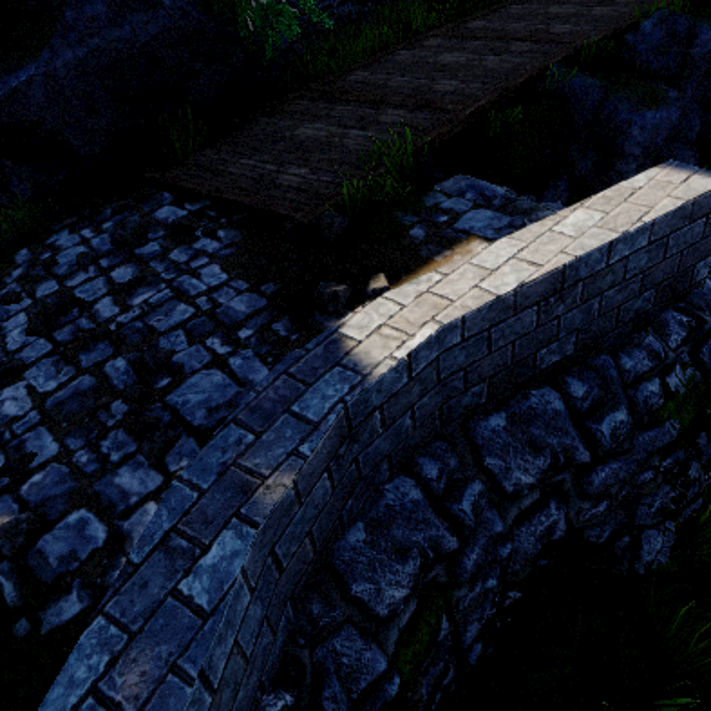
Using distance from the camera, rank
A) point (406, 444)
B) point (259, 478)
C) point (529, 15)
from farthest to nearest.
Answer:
1. point (529, 15)
2. point (406, 444)
3. point (259, 478)

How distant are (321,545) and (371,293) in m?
2.05

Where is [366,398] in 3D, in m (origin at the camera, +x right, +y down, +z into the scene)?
(0.04, 0.20, 2.75)

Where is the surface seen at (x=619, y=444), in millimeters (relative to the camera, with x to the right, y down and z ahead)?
(1633, 539, 3783)

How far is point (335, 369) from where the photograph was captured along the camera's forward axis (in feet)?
9.27

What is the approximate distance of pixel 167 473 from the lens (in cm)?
326

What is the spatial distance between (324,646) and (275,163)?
5.12m

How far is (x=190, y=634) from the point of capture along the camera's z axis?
194 cm

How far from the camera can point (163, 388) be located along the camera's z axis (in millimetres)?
3820

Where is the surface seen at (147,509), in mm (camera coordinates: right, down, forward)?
(-1125, 817, 3095)

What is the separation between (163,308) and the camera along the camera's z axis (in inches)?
179

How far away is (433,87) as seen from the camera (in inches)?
300

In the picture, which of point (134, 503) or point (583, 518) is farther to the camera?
point (583, 518)

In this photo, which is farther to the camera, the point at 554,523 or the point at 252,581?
the point at 554,523

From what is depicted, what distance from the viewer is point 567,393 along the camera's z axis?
145 inches

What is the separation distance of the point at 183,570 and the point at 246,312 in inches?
101

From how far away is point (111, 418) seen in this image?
144 inches

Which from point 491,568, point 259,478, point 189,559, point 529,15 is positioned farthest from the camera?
point 529,15

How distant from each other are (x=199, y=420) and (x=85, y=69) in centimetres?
422

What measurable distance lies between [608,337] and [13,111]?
5.60 metres

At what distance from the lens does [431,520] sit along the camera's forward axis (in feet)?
10.5

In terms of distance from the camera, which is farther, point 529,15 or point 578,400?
point 529,15

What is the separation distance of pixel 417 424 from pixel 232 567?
1.40 m
